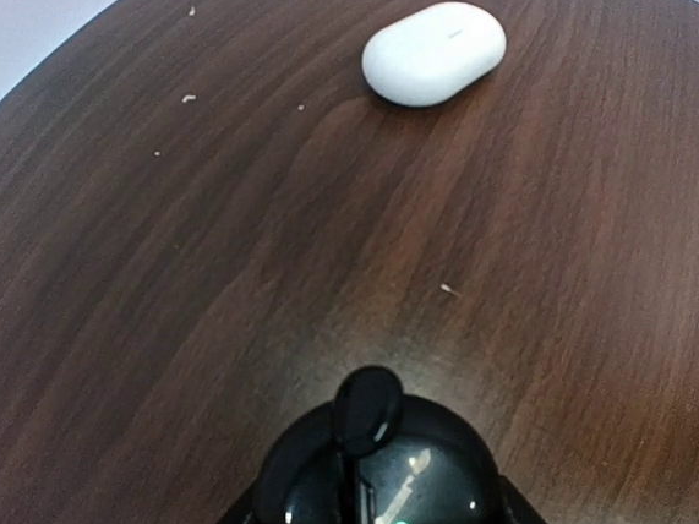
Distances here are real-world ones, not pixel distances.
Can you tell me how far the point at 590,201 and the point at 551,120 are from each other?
1.56 inches

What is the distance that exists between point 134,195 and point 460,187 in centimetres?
11.8

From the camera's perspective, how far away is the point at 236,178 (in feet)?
0.456

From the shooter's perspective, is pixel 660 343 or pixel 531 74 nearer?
pixel 660 343

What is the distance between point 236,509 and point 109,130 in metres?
0.165

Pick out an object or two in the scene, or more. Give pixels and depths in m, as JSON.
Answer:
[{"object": "charging case", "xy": [433, 52], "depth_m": 0.137}]

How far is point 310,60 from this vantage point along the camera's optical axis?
6.58 inches

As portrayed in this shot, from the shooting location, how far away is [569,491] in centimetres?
8.7

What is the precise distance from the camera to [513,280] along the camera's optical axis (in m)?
0.115

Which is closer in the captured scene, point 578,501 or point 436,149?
point 578,501

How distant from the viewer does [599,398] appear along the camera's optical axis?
0.098m

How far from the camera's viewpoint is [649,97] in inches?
5.99

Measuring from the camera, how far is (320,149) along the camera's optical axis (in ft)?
0.466

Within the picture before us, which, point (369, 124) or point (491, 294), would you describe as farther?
point (369, 124)

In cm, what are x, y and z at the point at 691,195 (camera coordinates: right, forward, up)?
(13.8, 12.6, 3.0)

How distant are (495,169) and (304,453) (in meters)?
0.110

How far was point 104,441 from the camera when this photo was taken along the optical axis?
0.333 feet

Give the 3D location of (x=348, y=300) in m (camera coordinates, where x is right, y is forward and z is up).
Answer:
(0.000, 0.116, -0.011)
